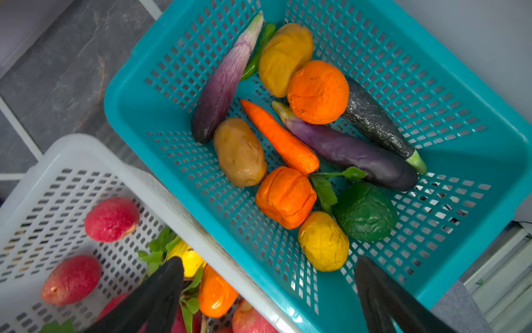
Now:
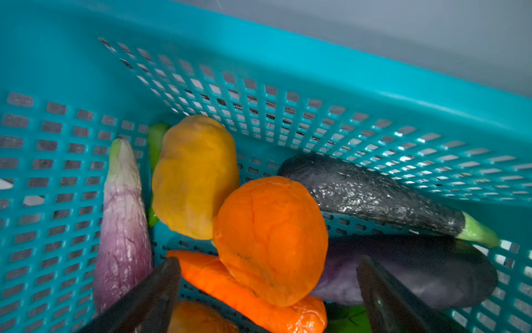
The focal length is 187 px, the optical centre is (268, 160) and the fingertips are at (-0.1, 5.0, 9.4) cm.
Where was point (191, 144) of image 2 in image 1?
[299, 34]
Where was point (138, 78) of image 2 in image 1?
out of view
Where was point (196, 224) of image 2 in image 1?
[282, 74]
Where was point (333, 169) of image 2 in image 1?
[357, 91]
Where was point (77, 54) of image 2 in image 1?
out of view
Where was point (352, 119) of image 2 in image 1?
[385, 46]
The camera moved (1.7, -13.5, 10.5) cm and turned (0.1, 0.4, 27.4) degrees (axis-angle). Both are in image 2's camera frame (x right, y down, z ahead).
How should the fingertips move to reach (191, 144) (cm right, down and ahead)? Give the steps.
In image 1: (299, 34)
Lens distortion: small, but non-square pixels can throw off triangulation
Depth by eye ≈ 12.6 cm
Right of the camera = (x − centre x) × depth / focal length = (191 − 268) × 12.6 / 187 = -5.2 cm
Down from the camera = (y − centre y) × depth / focal length = (144 − 160) × 12.6 / 187 = -1.1 cm
Offset = (right, down, depth) − fingertips = (-5.2, -1.1, 12.6) − (-0.1, 5.0, 9.4) = (-5.1, -6.1, 3.2) cm
Between the fingers? no
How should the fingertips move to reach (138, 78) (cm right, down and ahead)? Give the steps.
In image 1: out of view, so can't triangulate
Depth by eye ≈ 12.3 cm
Right of the camera ≈ -8.6 cm
Down from the camera ≈ -5.1 cm
Offset = (right, down, depth) − fingertips = (-8.6, -5.1, 12.3) − (-0.1, 5.0, 9.4) = (-8.5, -10.1, 2.9) cm
Between the fingers? no
